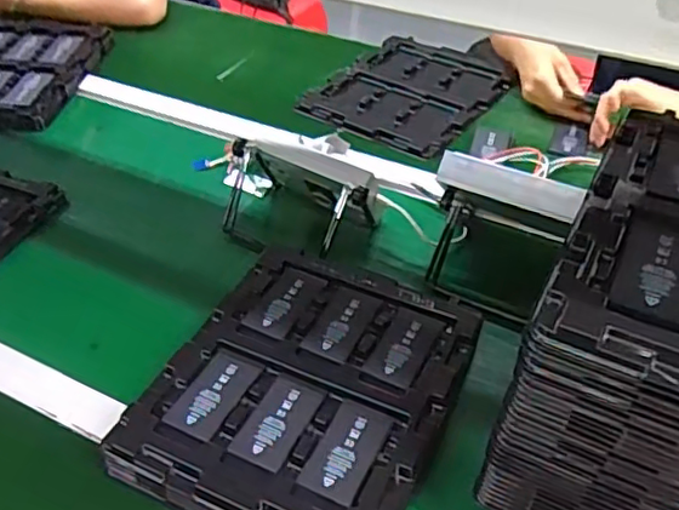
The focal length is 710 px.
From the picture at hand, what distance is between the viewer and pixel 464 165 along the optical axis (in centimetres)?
68.9

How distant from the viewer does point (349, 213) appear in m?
0.729

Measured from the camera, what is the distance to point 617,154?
1.658ft

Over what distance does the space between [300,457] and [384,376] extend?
106 mm

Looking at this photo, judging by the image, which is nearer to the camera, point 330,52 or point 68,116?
point 68,116

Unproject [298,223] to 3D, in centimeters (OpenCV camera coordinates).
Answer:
(-5.1, -3.9, 87.5)

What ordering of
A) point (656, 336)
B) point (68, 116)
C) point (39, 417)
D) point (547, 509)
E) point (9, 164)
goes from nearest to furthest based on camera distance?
point (656, 336) < point (547, 509) < point (39, 417) < point (9, 164) < point (68, 116)

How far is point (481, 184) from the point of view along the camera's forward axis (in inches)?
26.89

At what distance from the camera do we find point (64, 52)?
1047mm

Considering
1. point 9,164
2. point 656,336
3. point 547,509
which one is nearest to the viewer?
point 656,336

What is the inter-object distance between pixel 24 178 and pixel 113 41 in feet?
1.222

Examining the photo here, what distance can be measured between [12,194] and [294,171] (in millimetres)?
326

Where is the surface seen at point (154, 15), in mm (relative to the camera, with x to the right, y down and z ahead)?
(-304, -394, 1156)

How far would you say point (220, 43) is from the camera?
1126 millimetres

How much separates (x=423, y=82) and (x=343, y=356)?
567 mm

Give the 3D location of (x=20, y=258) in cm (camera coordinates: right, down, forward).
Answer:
(-33.8, 0.4, 73.3)

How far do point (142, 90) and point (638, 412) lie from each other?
0.838m

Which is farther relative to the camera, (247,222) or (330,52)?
(330,52)

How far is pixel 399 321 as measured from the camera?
2.091 ft

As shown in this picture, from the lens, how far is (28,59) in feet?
3.352

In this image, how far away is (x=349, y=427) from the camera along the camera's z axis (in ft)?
1.798

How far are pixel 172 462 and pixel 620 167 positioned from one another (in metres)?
0.378

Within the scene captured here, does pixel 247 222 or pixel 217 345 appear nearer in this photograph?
pixel 217 345
